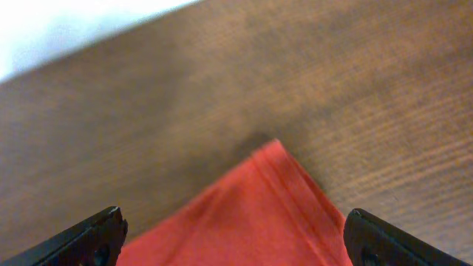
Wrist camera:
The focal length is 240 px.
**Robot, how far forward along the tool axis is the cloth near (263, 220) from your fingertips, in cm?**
1.2 cm

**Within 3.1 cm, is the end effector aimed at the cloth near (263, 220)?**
Yes

